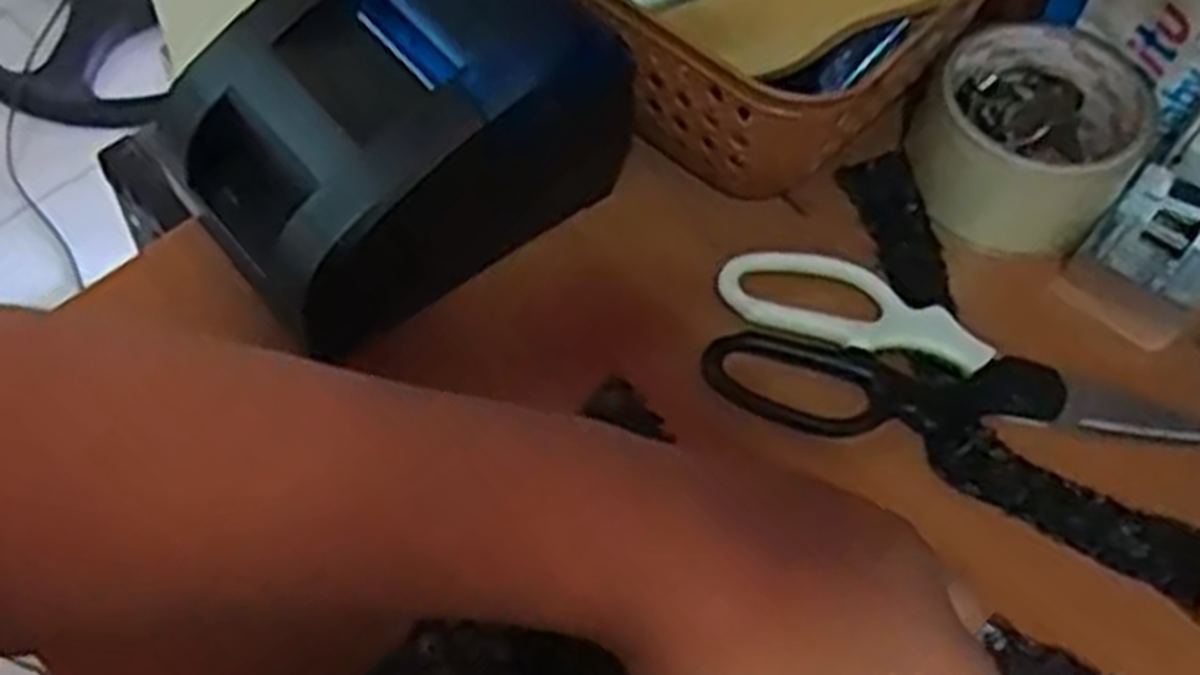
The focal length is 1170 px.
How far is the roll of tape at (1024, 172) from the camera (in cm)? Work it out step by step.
Edge pixels: (905, 139), (1153, 139)
True size ≈ 10.2 cm
Size in the image = 1153 − 905 = 248 px
Distance from the camera = focal length × true size ÷ size in the image = 1170 × 10.2 ÷ 248 = 48.1 cm
